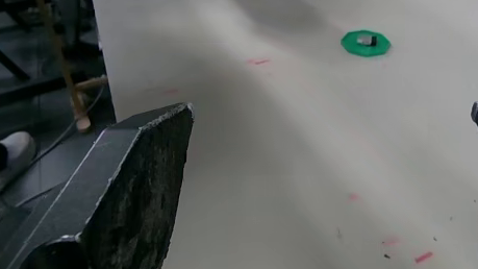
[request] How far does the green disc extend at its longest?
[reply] The longest side of the green disc is approximately 1.8 inches.
